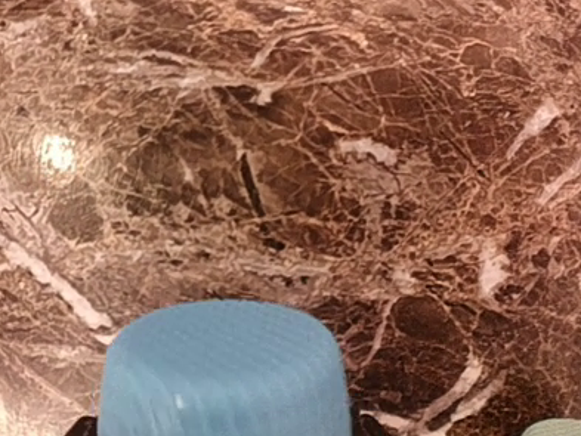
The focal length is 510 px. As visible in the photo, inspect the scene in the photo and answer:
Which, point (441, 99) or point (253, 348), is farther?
point (441, 99)

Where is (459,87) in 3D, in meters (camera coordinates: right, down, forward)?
(0.046, -0.034, 0.130)

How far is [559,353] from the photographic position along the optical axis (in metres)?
0.130

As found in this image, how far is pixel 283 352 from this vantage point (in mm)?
86

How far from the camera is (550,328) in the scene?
0.130 metres

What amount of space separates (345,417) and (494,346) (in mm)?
61

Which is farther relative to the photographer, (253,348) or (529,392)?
(529,392)

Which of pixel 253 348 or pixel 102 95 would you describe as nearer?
pixel 253 348

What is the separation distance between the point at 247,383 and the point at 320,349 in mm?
16

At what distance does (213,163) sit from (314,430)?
7.4 centimetres

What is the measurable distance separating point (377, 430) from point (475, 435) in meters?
0.060

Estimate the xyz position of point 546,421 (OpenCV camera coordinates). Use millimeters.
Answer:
(69, 54, 117)

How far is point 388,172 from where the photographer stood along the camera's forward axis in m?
0.130

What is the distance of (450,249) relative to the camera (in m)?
0.130

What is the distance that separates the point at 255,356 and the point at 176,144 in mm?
67

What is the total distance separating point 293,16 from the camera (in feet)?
0.427

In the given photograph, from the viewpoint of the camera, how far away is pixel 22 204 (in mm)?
130

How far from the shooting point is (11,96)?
13.0 centimetres

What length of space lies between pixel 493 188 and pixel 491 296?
2.9 centimetres

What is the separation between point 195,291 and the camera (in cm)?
13.0

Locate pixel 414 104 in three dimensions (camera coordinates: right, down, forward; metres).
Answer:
(0.033, -0.030, 0.130)
